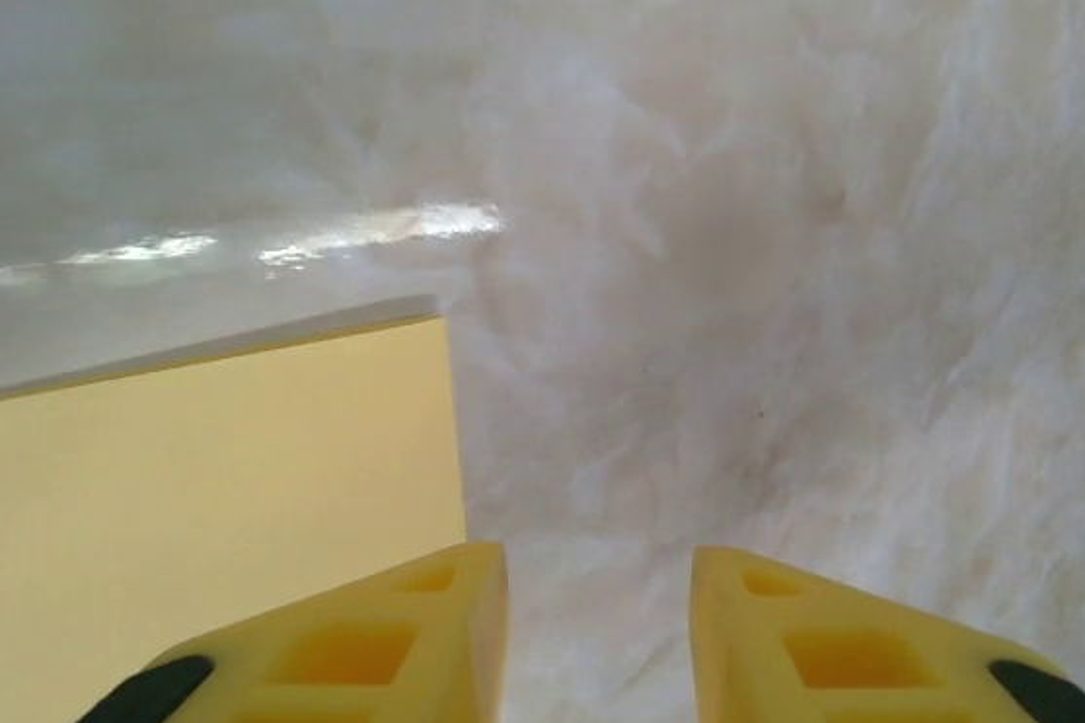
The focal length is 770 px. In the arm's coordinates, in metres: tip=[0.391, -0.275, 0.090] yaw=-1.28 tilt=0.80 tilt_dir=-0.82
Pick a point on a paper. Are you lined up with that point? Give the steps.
Paper: at (221, 472)
Where the gripper would land if lowered straight down: (335, 438)
Error right in the picture: about -0.021 m
Error up in the picture: about -0.003 m
Picture right, in the arm's axes = (cos(yaw), sin(yaw)) = (cos(-1.28), sin(-1.28)) = (0.287, -0.958)
Picture up, in the arm's axes = (-sin(yaw), cos(yaw)) = (0.958, 0.287)
Move = error right * picture right + error up * picture up = -0.021 * (0.287, -0.958) + (-0.003) * (0.958, 0.287) = (-0.009, 0.019) m
Goal = tip + move = (0.391, -0.275) + (-0.009, 0.019) = (0.382, -0.256) m
Distance to move = sqrt((-0.009)^2 + 0.019^2) = 0.021 m
Lined up (within 0.02 m)? 0.021 >= 0.02, so no
